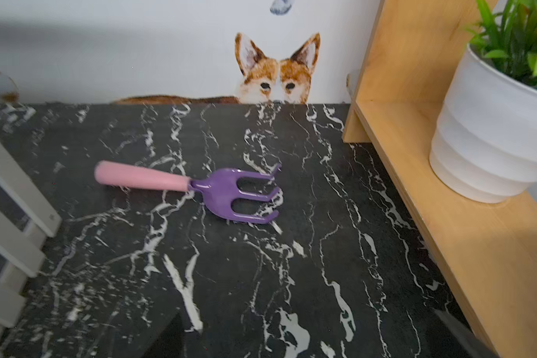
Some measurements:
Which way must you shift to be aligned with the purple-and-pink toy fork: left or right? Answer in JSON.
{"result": "left"}

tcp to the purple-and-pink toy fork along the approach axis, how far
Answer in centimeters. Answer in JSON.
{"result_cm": 21.3}

